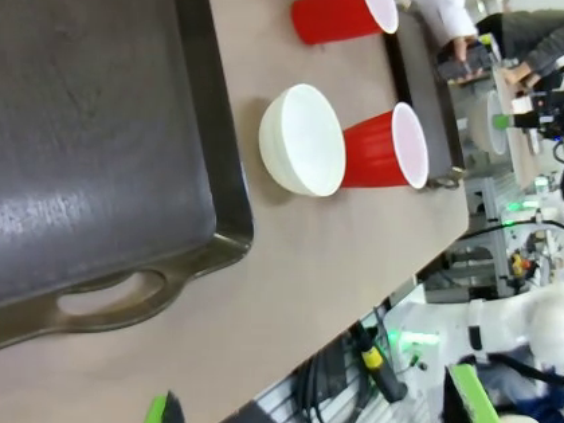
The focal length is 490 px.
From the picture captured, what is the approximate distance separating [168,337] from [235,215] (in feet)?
0.397

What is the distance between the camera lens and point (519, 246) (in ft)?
8.155

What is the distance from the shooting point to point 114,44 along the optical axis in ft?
1.170

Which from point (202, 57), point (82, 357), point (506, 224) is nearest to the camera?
point (82, 357)

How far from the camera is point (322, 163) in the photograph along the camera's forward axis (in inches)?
19.29

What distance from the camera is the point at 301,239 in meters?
0.532

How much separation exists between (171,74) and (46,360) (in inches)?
10.02

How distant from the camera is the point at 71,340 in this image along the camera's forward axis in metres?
0.299

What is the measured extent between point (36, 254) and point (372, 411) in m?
0.801

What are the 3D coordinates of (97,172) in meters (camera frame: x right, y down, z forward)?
(-0.134, -0.028, 0.336)

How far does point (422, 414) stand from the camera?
1.096 meters

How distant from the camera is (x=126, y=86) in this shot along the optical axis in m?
0.366

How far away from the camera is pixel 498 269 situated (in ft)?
8.033

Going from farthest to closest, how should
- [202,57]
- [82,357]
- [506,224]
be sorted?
[506,224] → [202,57] → [82,357]

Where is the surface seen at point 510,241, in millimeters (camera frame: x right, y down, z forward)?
(1230, 162, 2422)

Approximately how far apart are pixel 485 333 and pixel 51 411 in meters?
0.904

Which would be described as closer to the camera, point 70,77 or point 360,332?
point 70,77

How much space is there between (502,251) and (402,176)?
2.193 m

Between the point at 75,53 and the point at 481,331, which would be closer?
the point at 75,53

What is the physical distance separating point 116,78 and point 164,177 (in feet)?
0.294

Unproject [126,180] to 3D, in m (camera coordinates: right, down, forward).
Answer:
(-0.118, -0.023, 0.358)

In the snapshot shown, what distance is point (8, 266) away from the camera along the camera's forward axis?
0.883 feet
